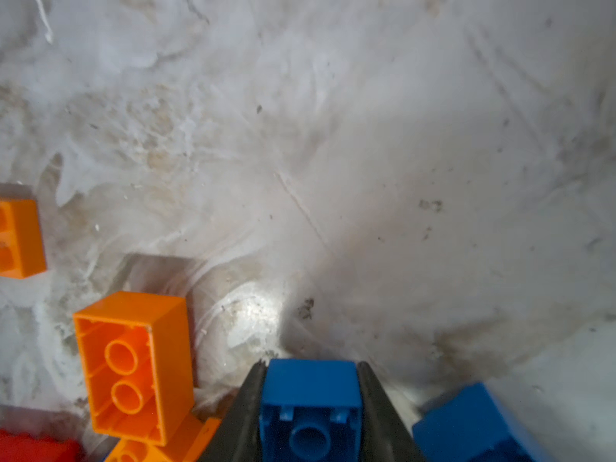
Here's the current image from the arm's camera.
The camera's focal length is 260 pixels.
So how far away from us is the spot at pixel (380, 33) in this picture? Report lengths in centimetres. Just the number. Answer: 8.0
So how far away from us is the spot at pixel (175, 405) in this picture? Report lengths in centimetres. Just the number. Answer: 10.3
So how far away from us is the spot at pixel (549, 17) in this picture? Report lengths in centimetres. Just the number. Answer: 7.2
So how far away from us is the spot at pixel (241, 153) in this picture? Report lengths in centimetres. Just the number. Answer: 9.5
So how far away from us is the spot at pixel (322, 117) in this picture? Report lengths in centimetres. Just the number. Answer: 8.8
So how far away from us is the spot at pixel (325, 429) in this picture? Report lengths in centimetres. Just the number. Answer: 7.7
